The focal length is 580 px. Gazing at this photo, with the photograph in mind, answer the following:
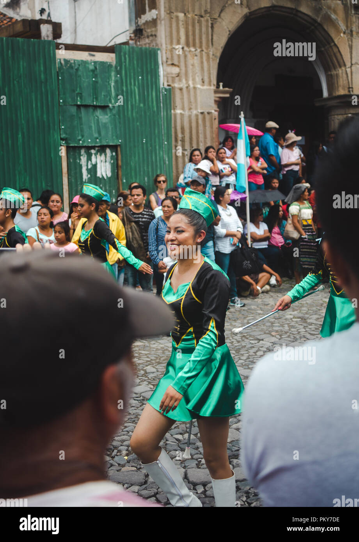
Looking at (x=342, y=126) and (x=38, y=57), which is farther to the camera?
(x=38, y=57)

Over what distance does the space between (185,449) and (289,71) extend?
16.2 metres

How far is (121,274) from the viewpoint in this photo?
27.0ft

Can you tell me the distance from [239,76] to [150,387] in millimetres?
13154

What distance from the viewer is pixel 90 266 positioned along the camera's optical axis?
3.33 feet

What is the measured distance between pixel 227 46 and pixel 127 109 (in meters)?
6.38

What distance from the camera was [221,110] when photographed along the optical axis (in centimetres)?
1642

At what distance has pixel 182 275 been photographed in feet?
11.1

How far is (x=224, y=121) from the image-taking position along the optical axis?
16.1 m

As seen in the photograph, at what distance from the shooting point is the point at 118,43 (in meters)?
13.5

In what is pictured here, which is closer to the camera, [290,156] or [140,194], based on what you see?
[140,194]

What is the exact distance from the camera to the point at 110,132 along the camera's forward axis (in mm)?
10891

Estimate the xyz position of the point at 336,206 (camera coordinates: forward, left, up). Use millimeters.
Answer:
(1262, -343, 142)

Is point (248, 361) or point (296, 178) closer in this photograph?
point (248, 361)

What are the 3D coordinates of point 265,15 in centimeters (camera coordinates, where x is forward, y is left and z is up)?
(1333, -199, 591)

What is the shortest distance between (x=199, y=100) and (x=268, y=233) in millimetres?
3412

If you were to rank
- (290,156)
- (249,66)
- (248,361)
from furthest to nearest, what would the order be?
(249,66) → (290,156) → (248,361)

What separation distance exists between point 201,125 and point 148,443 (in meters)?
9.71

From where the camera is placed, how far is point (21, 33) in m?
10.9

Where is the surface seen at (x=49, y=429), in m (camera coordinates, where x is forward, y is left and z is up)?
(0.99, 0.22, -0.27)

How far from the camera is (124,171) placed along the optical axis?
435 inches

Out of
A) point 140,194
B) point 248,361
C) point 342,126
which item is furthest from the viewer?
point 140,194

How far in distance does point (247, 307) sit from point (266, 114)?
1074 centimetres
